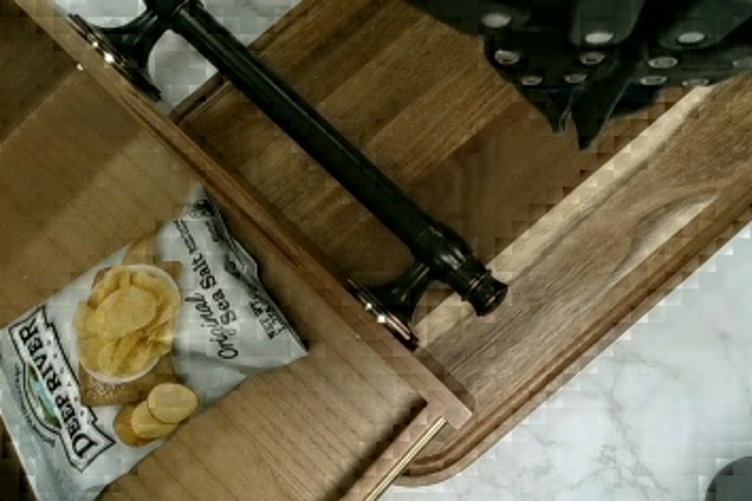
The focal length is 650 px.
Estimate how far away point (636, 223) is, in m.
0.43
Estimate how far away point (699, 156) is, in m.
0.44
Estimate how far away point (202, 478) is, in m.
0.41
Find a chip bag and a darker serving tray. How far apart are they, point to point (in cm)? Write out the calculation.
Chip bag: at (122, 351), depth: about 36.9 cm
Darker serving tray: at (642, 223), depth: about 43.2 cm
Difference across the image: about 32.0 cm
Depth difference = 43.2 - 36.9 = 6.3 cm
Straight-line distance = sqrt(difference across the image^2 + depth difference^2) = sqrt(32.0^2 + 6.3^2) = 32.6 cm
